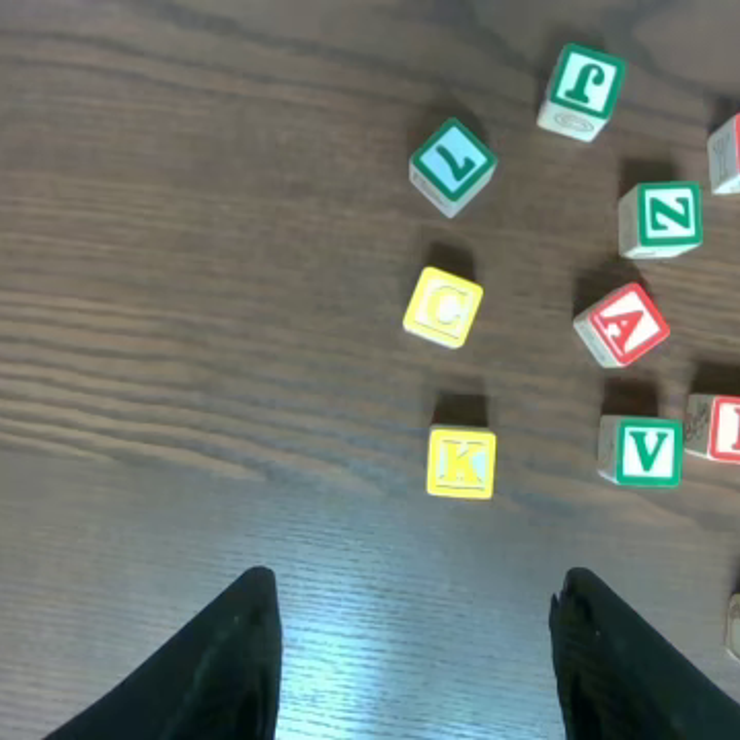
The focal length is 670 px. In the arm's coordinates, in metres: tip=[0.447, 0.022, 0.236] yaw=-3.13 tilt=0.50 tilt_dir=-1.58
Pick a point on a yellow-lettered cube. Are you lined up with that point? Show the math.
Yellow-lettered cube: pixel (445, 299)
Going straight down, the gripper lands at: (401, 460)
Offset right in the image ≈ 0.019 m
Offset up in the image ≈ 0.077 m
Image right, in the arm's axes = (cos(yaw), sin(yaw)) = (cos(-3.13), sin(-3.13)) = (-1.000, -0.012)
Image up, in the arm's axes = (-sin(yaw), cos(yaw)) = (0.012, -1.000)
Move = offset right × image right + offset up × image up = 0.019 × (-1.000, -0.012) + 0.077 × (0.012, -1.000) = (-0.018, -0.077) m
Goal = tip + move = (0.447, 0.022) + (-0.018, -0.077) = (0.429, -0.055) m
Length of the move = √((-0.018)² + (-0.077)²) = 0.079 m
Lined up (within 0.02 m)? 0.079 ≥ 0.02, so no
